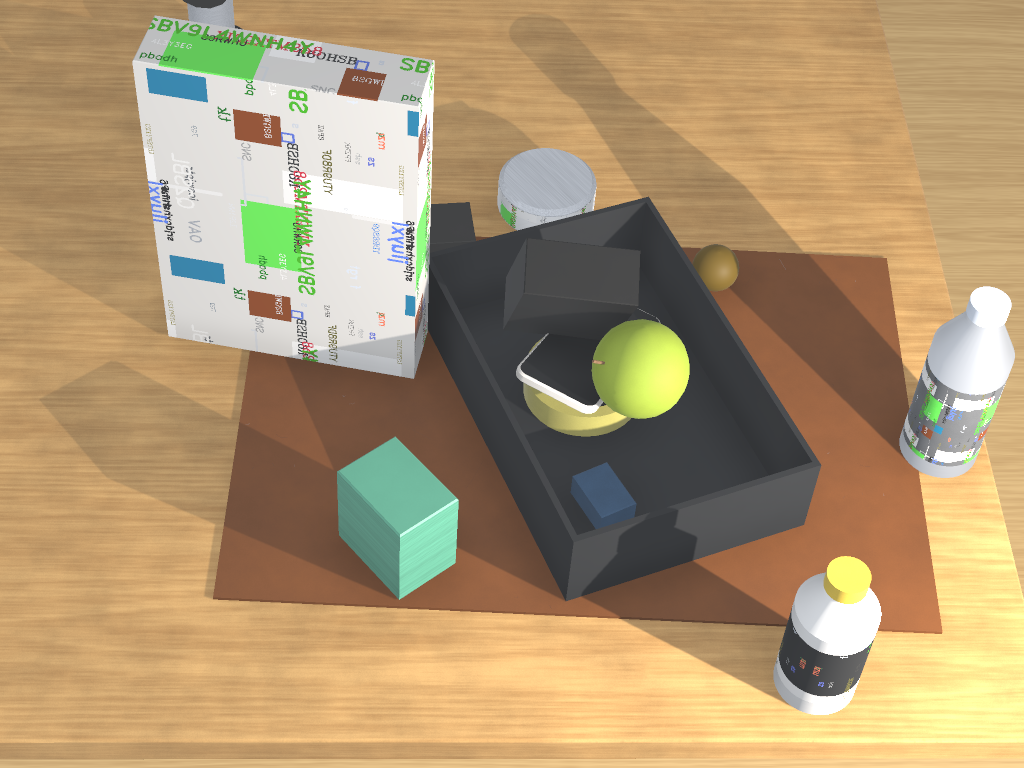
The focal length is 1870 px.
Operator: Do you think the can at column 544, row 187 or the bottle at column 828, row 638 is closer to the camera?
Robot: The bottle.
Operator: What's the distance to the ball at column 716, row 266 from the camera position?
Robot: Roughly 1.56 meters.
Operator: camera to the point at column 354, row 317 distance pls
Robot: Roughly 1.47 meters.
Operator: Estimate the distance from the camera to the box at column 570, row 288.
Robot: Roughly 1.40 meters.
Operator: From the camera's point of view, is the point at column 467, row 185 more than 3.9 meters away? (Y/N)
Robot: N.
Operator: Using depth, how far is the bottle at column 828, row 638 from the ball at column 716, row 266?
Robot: Roughly 0.41 meters.
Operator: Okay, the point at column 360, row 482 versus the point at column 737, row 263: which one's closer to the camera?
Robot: The point at column 360, row 482.
